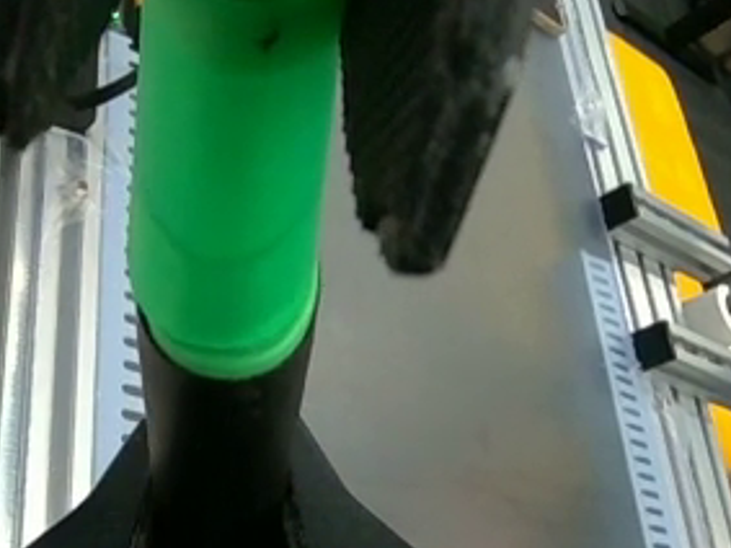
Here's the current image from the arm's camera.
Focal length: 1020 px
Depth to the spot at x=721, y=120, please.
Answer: It's 3646 millimetres away.
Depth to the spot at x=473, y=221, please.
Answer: It's 649 millimetres away.
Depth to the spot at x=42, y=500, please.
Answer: It's 356 millimetres away.
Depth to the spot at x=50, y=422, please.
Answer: It's 372 millimetres away.
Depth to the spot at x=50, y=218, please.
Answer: It's 413 millimetres away.
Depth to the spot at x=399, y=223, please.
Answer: It's 54 millimetres away.
